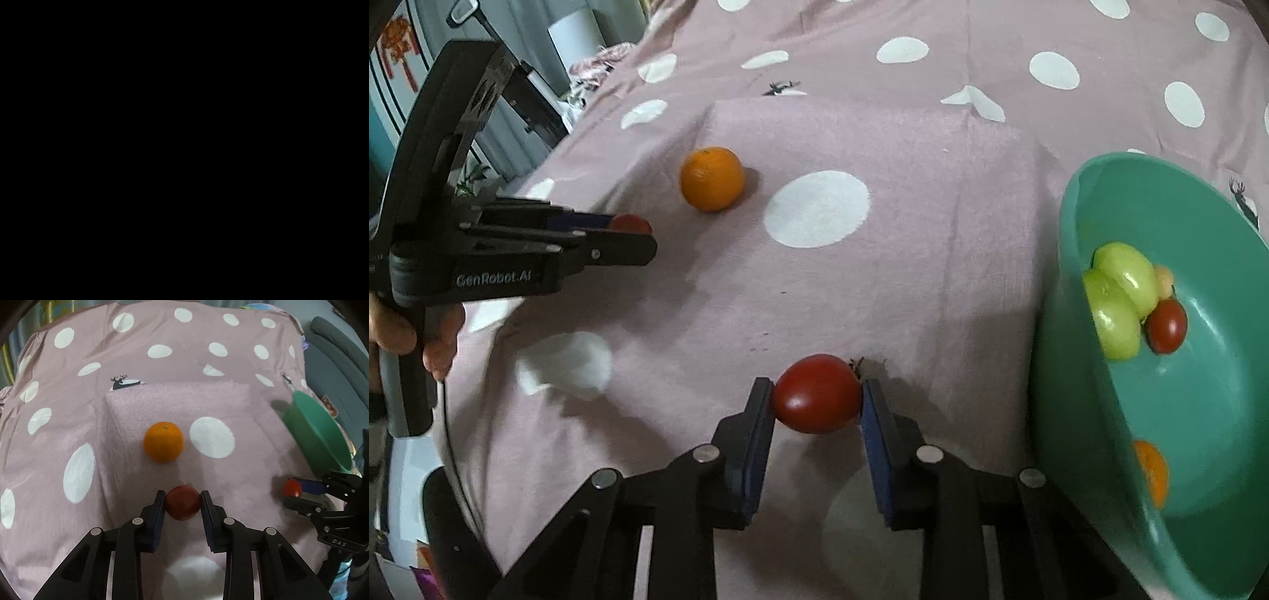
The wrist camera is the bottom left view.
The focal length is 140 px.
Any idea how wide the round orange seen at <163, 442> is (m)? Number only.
0.046
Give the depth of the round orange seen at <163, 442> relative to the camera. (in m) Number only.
0.144
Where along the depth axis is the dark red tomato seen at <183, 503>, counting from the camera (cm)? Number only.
10.4
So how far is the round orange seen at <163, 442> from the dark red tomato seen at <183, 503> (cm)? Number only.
6.8
